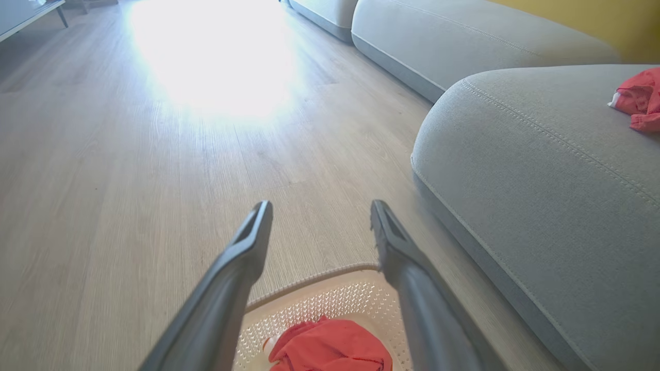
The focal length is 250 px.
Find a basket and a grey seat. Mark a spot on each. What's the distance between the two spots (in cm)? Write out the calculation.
Basket: pixel (319, 304), depth ~ 40.5 cm
Grey seat: pixel (541, 180), depth ~ 37.2 cm
Offset across the image ~ 38.9 cm
Depth offset = 40.5 - 37.2 = 3.3 cm
Total distance = sqrt(offset across the image**2 + depth offset**2) = sqrt(38.9**2 + 3.3**2) = 39.0 cm
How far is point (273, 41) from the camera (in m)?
1.634
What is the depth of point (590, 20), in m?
0.909
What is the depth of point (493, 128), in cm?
43.2
